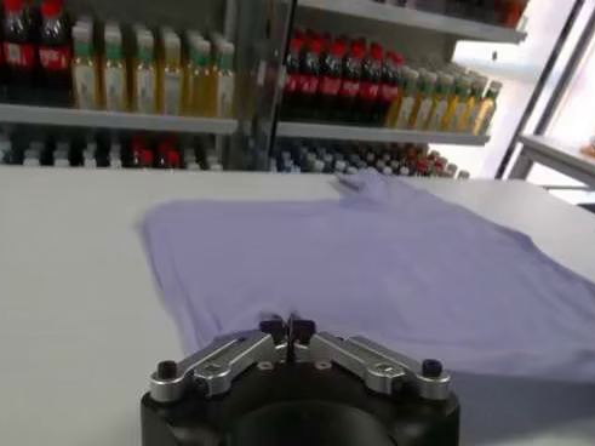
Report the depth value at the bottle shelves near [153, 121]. 1.045m.
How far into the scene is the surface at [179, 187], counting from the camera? 0.578m.
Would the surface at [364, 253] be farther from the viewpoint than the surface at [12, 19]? No.
